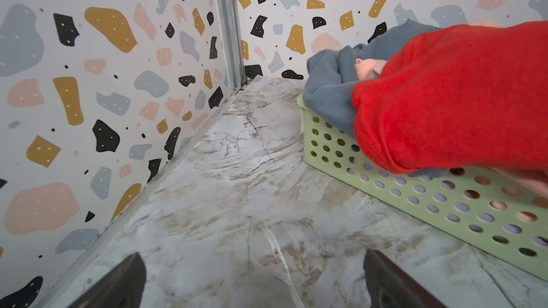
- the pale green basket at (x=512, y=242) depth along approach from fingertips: 5 centimetres
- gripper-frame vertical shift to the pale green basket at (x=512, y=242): down: 5 centimetres
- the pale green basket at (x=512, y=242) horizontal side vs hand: right
